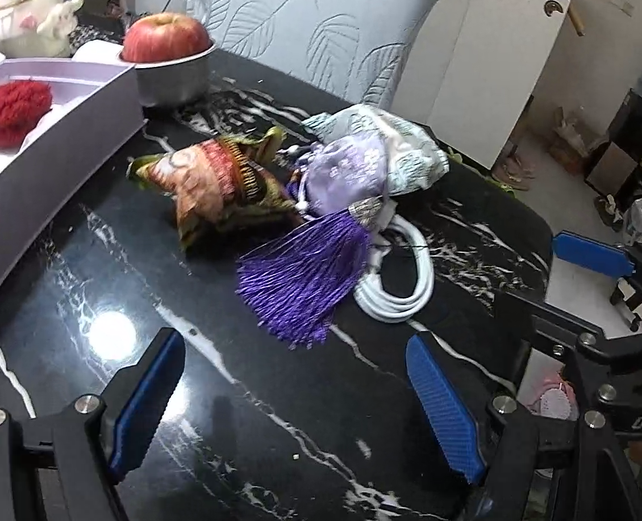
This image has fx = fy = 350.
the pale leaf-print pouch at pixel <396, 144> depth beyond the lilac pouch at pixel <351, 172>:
3 centimeters
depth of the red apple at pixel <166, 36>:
21 centimeters
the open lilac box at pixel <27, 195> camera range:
16 centimeters
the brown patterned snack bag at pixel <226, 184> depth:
17 centimeters
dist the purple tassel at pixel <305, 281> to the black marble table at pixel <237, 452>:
9 centimeters
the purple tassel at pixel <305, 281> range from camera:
18 centimeters
